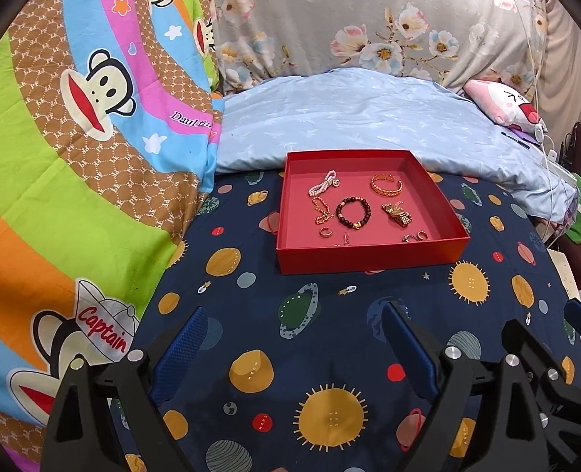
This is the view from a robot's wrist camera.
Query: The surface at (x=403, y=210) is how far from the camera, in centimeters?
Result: 34.7 cm.
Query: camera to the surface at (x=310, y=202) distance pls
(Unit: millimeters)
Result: 384 mm.
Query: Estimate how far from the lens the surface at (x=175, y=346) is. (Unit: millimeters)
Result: 79 mm.
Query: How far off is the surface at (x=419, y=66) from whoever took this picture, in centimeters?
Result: 81.3 cm.
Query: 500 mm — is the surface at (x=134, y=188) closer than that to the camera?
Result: Yep.
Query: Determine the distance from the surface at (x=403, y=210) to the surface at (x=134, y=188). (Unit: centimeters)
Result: 43.9 cm.
